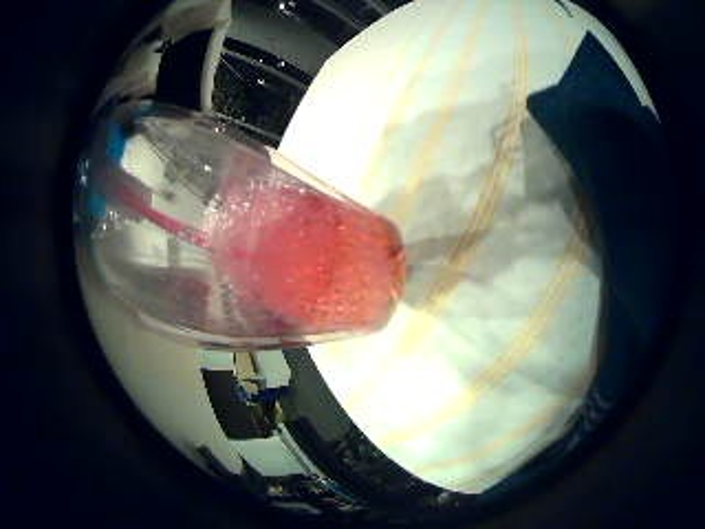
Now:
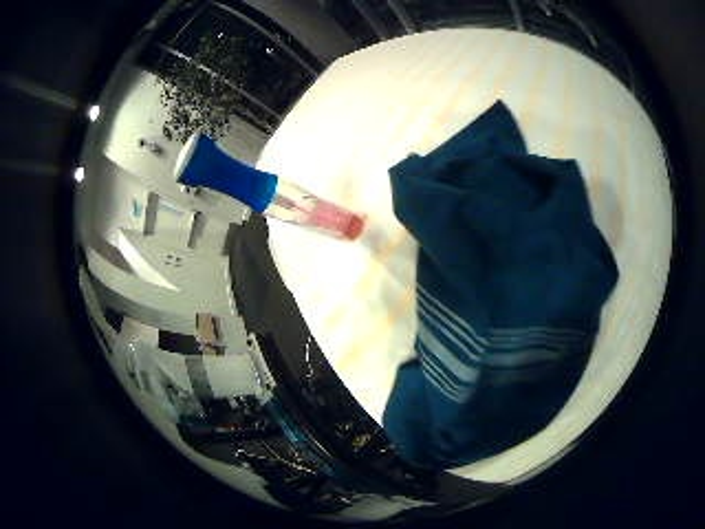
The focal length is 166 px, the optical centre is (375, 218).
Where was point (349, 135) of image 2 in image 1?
[362, 115]
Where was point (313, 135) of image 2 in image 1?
[313, 136]
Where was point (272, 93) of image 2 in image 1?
[272, 120]
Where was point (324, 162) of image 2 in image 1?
[332, 163]
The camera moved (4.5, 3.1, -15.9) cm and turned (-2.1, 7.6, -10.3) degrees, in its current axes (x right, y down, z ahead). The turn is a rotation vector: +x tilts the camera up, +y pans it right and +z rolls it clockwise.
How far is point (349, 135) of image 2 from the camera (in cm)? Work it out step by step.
In image 1: (362, 115)
Lens distortion: too large to triangulate
Depth by eye: about 38.9 cm
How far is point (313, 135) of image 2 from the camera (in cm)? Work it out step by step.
In image 1: (313, 136)
Lens distortion: too large to triangulate
Depth by eye: about 51.6 cm
